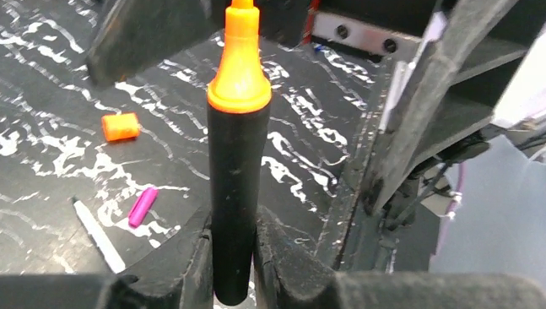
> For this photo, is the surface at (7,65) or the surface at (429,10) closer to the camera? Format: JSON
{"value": "surface at (429,10)"}
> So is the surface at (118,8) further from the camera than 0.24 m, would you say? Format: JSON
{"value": false}
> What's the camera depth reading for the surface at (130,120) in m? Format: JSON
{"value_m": 0.365}
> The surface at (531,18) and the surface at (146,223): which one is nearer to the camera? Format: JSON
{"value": "surface at (531,18)"}
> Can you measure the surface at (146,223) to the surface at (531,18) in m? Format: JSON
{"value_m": 0.313}
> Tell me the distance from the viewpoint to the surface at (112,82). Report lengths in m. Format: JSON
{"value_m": 0.116}
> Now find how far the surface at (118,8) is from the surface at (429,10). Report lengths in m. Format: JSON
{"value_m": 0.113}
